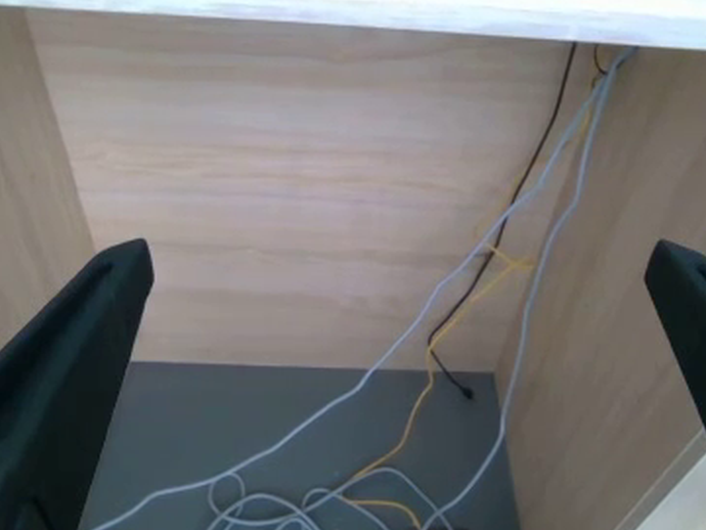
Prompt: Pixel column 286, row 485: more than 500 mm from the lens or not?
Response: yep

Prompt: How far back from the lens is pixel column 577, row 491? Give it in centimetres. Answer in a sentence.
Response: From the viewpoint of this photo, pixel column 577, row 491 is 94.1 cm away.

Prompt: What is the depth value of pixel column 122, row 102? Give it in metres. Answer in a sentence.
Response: Pixel column 122, row 102 appears at a camera distance of 0.948 m.

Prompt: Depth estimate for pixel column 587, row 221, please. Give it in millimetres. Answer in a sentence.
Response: From where the picture was taken, pixel column 587, row 221 is about 947 mm away.

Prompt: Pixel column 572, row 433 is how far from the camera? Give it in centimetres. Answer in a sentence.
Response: Pixel column 572, row 433 lies at roughly 97.4 cm from the camera.

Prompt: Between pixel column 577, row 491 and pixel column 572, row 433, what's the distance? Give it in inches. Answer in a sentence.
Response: The direct distance between pixel column 577, row 491 and pixel column 572, row 433 works out to 3.2 in.

